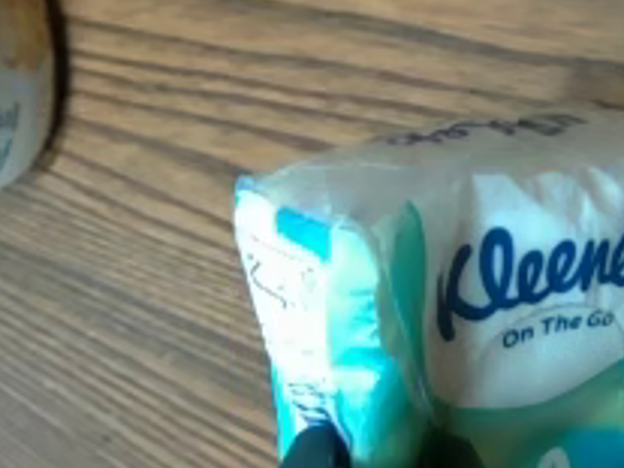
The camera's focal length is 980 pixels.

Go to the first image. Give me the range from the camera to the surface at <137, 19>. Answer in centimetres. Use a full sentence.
Along the camera's viewing axis, the surface at <137, 19> is 18.5 centimeters out.

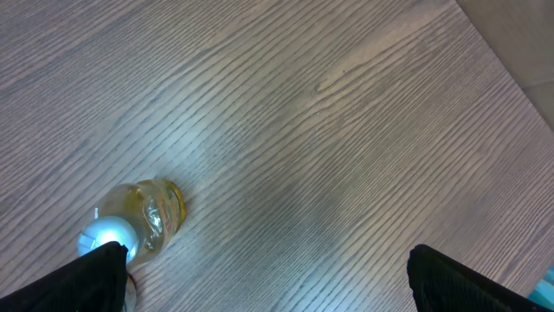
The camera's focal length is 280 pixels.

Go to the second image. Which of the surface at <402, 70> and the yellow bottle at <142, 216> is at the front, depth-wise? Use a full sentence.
In the comparison between the surface at <402, 70> and the yellow bottle at <142, 216>, the closer to the camera is the yellow bottle at <142, 216>.

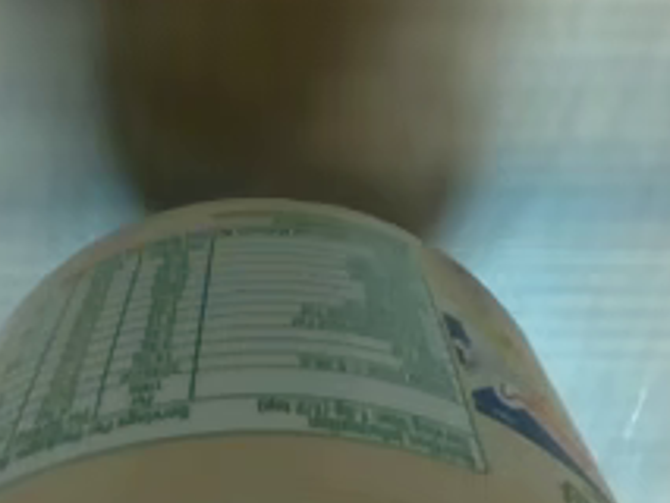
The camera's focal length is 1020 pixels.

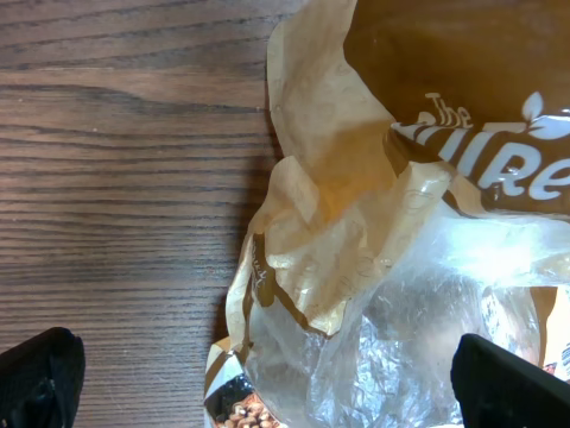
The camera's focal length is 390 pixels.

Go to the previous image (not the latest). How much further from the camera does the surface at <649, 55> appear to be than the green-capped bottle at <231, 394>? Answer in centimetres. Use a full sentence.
Depth-wise, the surface at <649, 55> exceeds the green-capped bottle at <231, 394> by 5.5 centimeters.

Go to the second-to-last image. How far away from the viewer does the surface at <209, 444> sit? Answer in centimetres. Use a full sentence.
The distance from the camera to the surface at <209, 444> is 7.1 centimeters.

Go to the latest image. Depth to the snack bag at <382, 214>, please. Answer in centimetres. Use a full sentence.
The camera is separated from the snack bag at <382, 214> by 8.7 centimeters.

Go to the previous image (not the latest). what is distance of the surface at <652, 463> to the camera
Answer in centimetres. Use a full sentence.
The range from the camera to the surface at <652, 463> is 16.7 centimeters.

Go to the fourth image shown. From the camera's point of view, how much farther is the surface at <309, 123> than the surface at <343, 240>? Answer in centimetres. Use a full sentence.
The depth gap between the surface at <343, 240> and the farther surface at <309, 123> is 2.1 centimeters.

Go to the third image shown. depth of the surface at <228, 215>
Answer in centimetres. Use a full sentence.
The distance from the camera to the surface at <228, 215> is 10.9 centimeters.

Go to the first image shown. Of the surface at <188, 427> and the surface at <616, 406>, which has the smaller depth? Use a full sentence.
In the depth comparison of the surface at <188, 427> and the surface at <616, 406>, the closer one is the surface at <616, 406>.

